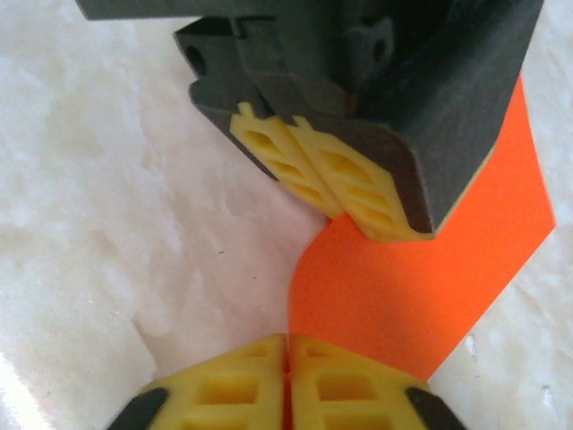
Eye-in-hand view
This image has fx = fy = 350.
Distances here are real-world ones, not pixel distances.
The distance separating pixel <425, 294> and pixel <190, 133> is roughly 5 inches.
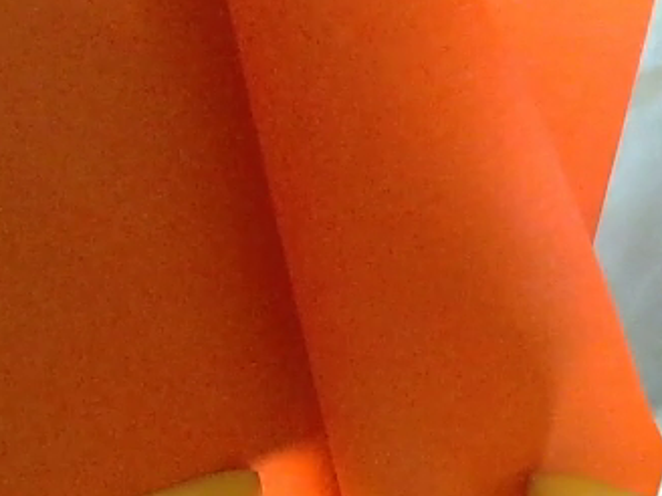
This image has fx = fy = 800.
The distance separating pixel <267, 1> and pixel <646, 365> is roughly 5 inches.
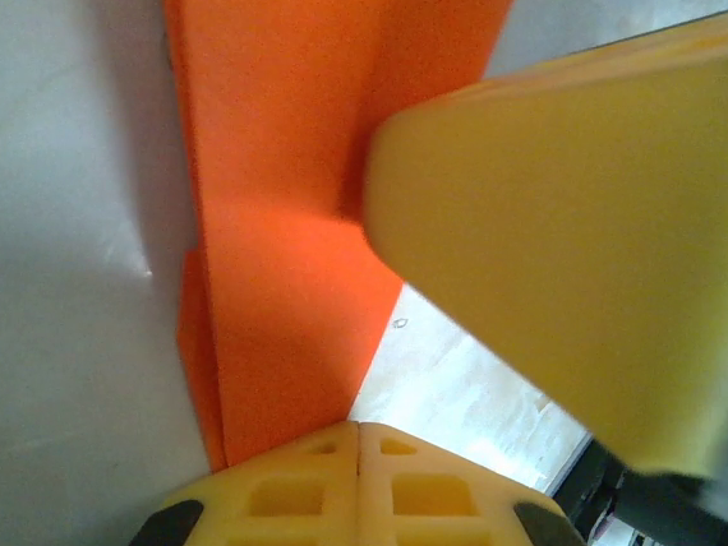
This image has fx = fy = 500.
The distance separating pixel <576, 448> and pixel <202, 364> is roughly 10 inches.
